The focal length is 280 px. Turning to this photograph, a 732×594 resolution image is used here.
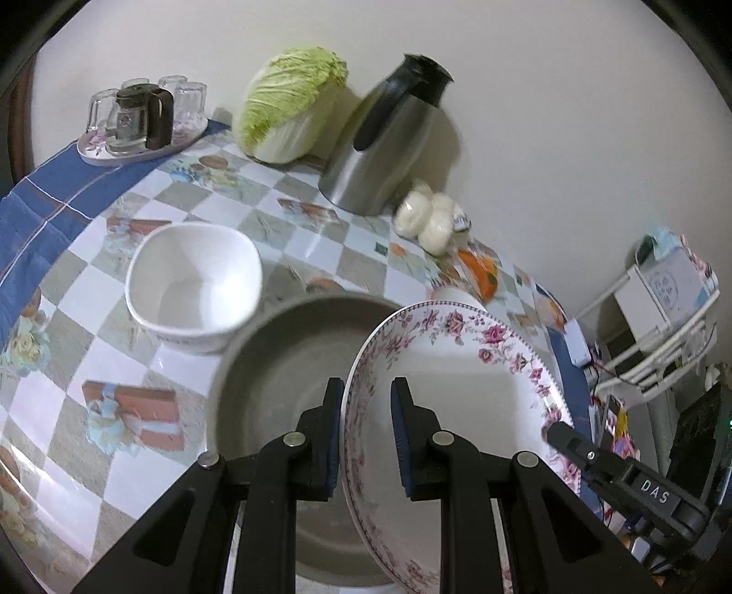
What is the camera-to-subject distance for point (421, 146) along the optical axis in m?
0.37

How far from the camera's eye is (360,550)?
13.8 cm

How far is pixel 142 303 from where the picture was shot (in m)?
0.17

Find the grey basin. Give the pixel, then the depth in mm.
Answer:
[279,366], 206 mm

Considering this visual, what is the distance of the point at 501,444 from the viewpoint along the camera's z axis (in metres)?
0.16

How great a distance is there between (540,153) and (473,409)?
0.54m

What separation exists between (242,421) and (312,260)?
0.706 feet

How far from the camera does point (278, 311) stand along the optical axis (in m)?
0.20

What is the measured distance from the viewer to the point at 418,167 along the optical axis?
19.46 inches

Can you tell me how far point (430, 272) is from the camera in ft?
1.41

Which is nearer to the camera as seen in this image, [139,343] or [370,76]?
[139,343]

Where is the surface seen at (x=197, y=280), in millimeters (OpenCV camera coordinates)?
(-164, -33, 241)

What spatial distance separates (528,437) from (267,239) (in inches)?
13.02

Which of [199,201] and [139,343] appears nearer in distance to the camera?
[139,343]

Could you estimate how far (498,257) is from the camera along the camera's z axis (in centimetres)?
60.2

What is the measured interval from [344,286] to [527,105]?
48.5 cm

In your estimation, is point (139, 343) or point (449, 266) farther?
point (449, 266)

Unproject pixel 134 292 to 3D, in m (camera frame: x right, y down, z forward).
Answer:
(-0.168, -0.016, 0.155)
